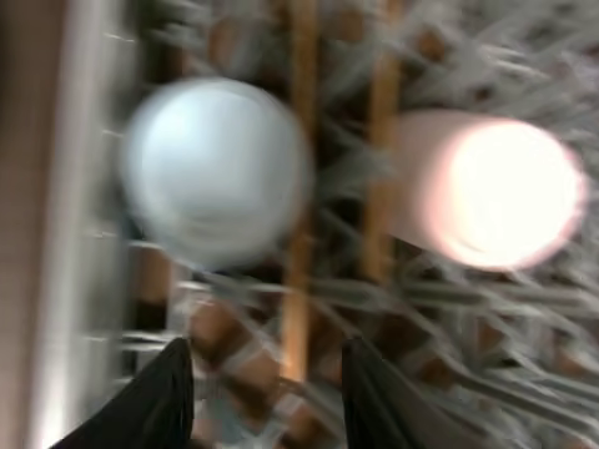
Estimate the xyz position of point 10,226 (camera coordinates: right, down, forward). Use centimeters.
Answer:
(-14.6, 0.1, 19.0)

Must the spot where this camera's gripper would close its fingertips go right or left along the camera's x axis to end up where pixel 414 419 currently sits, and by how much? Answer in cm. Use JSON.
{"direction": "right", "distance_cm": 2.7}

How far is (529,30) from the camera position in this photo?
0.289 meters

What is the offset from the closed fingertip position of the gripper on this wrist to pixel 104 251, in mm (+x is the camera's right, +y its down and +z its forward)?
(-65, -24, 54)

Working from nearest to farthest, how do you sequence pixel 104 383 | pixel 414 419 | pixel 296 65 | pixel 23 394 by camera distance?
1. pixel 414 419
2. pixel 104 383
3. pixel 23 394
4. pixel 296 65

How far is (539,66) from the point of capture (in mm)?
298

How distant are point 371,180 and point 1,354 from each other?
19.3 cm

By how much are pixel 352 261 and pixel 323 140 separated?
0.075 meters

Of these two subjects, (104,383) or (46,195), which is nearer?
(104,383)

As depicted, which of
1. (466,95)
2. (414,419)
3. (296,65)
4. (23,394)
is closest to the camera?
(414,419)

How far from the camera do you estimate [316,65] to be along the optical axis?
24.5 cm

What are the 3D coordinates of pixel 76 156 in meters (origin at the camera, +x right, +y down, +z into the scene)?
(-0.067, -0.020, 0.115)

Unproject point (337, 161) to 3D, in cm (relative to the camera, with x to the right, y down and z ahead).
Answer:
(2.3, -3.9, 25.2)

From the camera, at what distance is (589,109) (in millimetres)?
314

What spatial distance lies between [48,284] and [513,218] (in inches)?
8.33

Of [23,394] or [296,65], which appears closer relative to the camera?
[23,394]

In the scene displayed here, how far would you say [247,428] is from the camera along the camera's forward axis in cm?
22.1

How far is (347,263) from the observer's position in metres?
0.235

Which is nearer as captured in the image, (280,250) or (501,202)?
(501,202)

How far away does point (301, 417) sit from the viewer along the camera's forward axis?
0.230 m

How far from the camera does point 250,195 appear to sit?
0.416 feet

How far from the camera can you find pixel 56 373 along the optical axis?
0.185 m

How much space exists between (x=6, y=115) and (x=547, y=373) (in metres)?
0.348

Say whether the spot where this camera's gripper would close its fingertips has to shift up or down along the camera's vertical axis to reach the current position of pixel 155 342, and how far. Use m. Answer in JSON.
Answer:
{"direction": "down", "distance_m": 0.025}

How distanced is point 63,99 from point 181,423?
0.192 metres

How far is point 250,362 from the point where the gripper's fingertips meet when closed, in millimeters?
141
